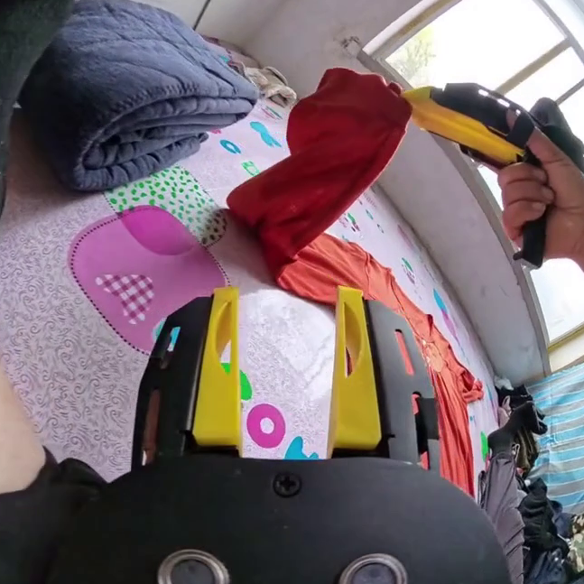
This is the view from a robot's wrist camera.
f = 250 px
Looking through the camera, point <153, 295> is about 17.4 cm away.
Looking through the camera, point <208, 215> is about 25.5 cm away.
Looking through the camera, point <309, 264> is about 34.3 cm away.
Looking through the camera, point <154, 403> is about 6.7 cm away.
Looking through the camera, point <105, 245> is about 16.1 cm away.
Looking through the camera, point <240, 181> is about 33.0 cm away.
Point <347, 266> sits 41.2 cm from the camera.
